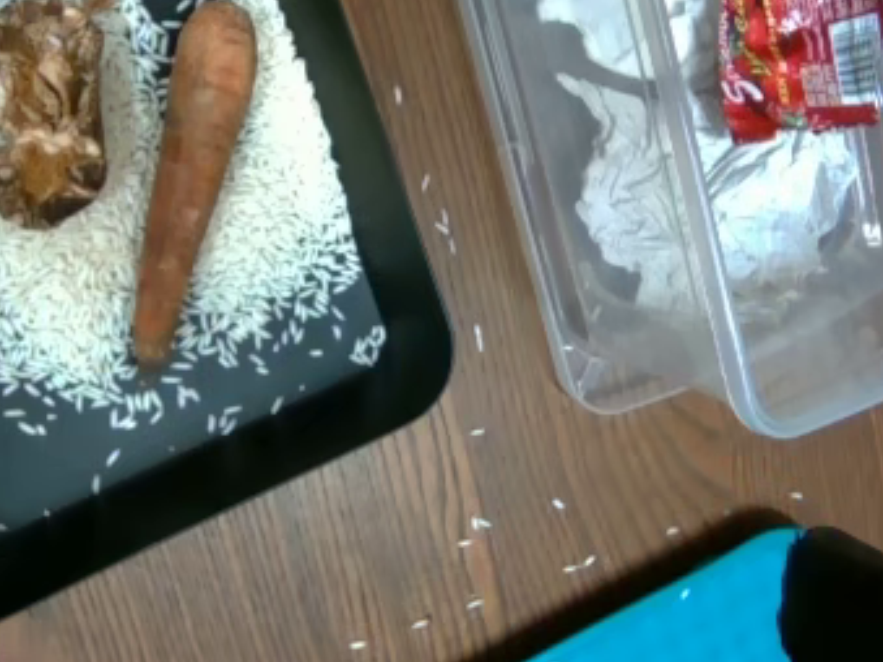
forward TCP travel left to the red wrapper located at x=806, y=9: 27.2 centimeters
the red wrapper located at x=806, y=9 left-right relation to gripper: right
